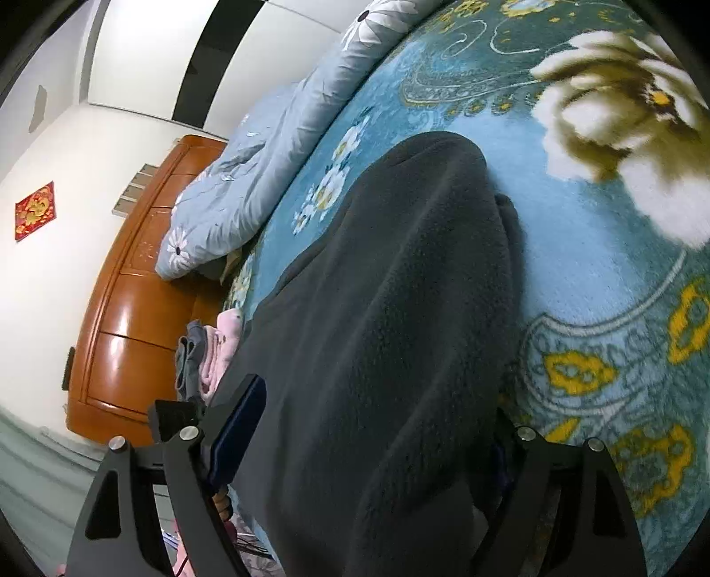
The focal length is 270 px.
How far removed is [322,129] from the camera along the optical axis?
0.46 meters

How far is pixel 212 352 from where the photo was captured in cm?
52.6

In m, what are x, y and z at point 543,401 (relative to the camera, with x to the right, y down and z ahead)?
(0.069, 0.035, 0.077)

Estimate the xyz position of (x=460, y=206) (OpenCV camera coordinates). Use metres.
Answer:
(0.045, -0.042, 0.103)

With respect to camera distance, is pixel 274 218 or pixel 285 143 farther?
pixel 274 218

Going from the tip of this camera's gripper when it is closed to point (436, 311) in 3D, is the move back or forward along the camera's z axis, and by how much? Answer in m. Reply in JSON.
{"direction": "back", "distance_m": 0.032}

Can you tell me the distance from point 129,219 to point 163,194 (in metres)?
0.22

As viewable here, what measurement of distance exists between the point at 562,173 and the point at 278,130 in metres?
0.77

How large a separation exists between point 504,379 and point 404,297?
0.05 m

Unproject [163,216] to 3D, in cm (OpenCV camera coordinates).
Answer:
(-90.4, -42.1, 100.9)

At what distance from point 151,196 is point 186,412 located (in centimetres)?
126.4

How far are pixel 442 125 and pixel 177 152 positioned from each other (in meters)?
1.71

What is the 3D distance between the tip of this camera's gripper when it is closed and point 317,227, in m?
0.26

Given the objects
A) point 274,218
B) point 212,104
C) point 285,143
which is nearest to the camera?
point 285,143

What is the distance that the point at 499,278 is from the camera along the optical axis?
0.09m

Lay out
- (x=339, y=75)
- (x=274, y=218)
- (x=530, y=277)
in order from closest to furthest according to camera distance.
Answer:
1. (x=530, y=277)
2. (x=339, y=75)
3. (x=274, y=218)

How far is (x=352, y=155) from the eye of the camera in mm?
309

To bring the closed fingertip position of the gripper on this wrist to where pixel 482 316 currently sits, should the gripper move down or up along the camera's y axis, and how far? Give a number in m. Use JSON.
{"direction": "up", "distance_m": 0.033}

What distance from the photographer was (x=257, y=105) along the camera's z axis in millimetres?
1054

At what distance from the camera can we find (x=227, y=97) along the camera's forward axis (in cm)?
126.7

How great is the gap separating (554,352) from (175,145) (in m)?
1.96

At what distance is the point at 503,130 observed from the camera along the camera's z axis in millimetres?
116

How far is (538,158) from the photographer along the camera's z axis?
96 millimetres

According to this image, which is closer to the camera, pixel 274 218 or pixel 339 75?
pixel 339 75

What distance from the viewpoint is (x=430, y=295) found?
0.10 m

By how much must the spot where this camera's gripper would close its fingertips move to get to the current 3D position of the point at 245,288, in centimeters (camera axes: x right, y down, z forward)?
(-29.8, -8.1, 57.1)

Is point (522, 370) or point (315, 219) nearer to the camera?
point (522, 370)
